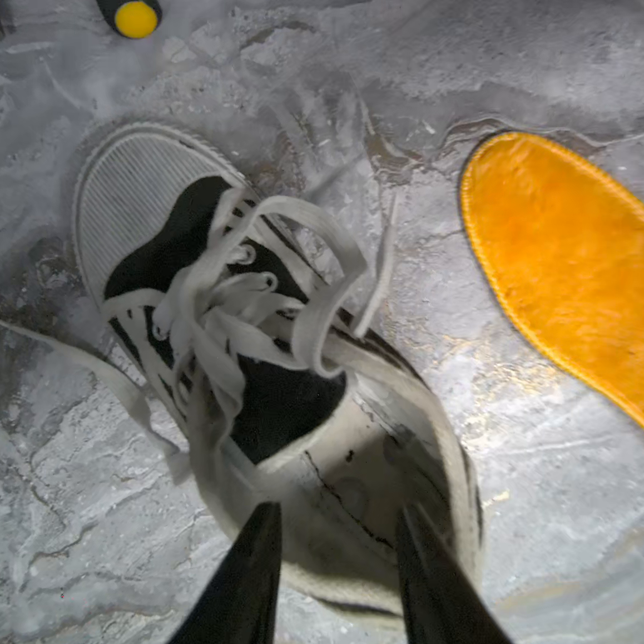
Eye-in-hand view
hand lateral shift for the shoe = Left 0.037 meters.
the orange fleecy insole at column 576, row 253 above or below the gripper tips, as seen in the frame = Above.
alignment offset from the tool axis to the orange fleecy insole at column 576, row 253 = Right 0.121 meters, up 0.029 meters.
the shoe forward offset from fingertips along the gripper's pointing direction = 0.061 meters.
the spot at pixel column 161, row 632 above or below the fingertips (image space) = Below.
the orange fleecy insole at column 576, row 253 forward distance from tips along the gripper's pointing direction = 0.121 meters.
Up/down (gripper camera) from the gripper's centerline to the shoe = Up.
